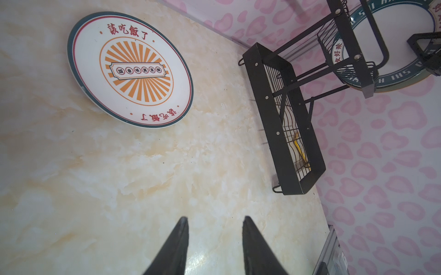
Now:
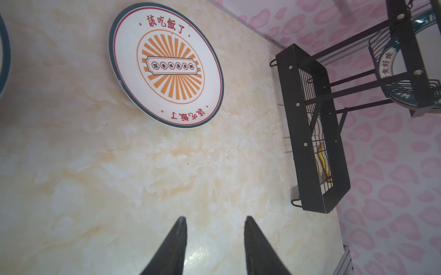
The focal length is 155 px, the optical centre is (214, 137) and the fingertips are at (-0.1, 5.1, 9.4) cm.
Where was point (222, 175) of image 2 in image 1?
[200, 170]
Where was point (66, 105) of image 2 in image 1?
[25, 115]
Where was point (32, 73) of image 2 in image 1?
out of view
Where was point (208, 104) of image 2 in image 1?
[179, 104]
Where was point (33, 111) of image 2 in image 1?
out of view
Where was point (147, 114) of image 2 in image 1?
[115, 117]
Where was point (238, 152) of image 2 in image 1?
[214, 147]
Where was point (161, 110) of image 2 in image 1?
[130, 112]
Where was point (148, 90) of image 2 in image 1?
[114, 94]
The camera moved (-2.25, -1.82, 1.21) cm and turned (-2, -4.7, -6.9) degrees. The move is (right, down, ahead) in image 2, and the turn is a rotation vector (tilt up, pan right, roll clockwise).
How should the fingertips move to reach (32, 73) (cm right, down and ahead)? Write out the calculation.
In image 1: out of view, so can't triangulate
Depth by eye: about 15.1 cm
Right of the camera: about -17.9 cm
Down from the camera: about -5.9 cm
Offset = (right, down, depth) - fingertips = (-17.9, -5.9, 15.1) - (-0.1, 5.1, 9.4) = (-17.8, -11.0, 5.7) cm
Would the fingertips close on that exact spot? no
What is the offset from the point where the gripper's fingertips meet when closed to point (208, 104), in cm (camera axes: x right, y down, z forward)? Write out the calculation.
In image 1: (179, 104)
Lens distortion: small
Corrected for the turn = (179, 104) rotated by (2, 4.7, 6.9) degrees = (196, 96)
Shift in x = 196 - 208 = -12 px
Pixels from centre = 196 - 214 = -18 px
Depth = (focal length * move right - pixels from centre * move ahead) / shift = (155 * (-2.25) - (-18) * 1.21) / (-12) = (-348.75 - (-21.78)) / (-12) = -326.97 / (-12) = 27.2 cm
Right of the camera: about -1.1 cm
Down from the camera: about -5.4 cm
Offset = (right, down, depth) - fingertips = (-1.1, -5.4, 27.2) - (-0.1, 5.1, 9.4) = (-1.0, -10.5, 17.8) cm
Would the fingertips close on that exact spot? no
